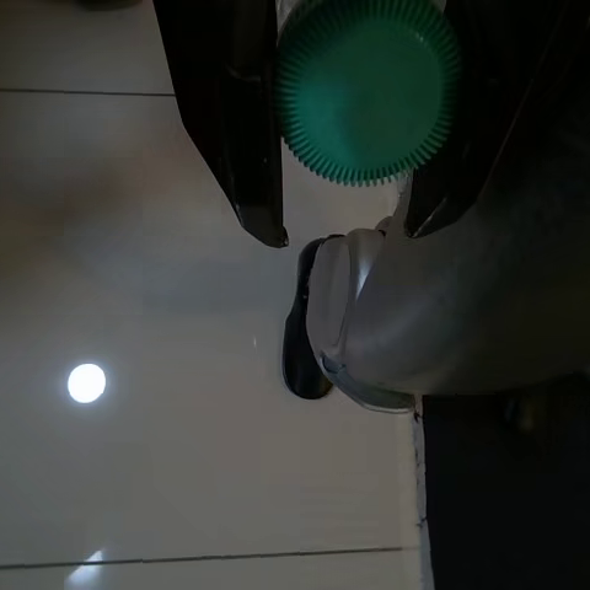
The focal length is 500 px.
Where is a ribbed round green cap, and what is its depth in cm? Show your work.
Pixel: (366, 76)
Edges: (275, 92), (455, 92)
Apparent size = 455 - 275 = 180 px
Actual size: about 2.5 cm
Distance from the camera = focal length * actual size / apparent size = 500 * 2.5 / 180 = 6.9 cm
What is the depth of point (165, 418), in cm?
55.6
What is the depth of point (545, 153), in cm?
6.8
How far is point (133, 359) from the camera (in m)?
0.56
